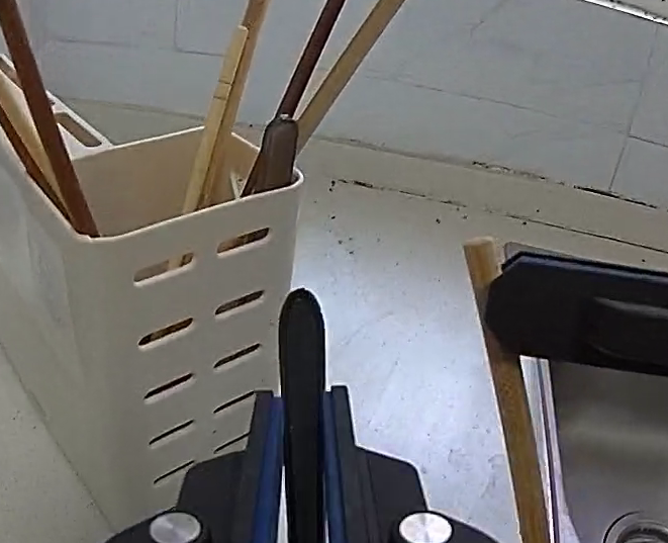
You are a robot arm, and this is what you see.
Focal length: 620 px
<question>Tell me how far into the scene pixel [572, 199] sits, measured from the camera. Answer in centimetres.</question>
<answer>56</answer>
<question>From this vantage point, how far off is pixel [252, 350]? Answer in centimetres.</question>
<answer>22</answer>
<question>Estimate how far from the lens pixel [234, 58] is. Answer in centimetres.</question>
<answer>20</answer>
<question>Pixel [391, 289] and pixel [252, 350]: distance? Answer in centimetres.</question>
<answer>24</answer>
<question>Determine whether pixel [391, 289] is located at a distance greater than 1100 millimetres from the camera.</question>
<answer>No</answer>
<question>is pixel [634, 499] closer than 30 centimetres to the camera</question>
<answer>No</answer>
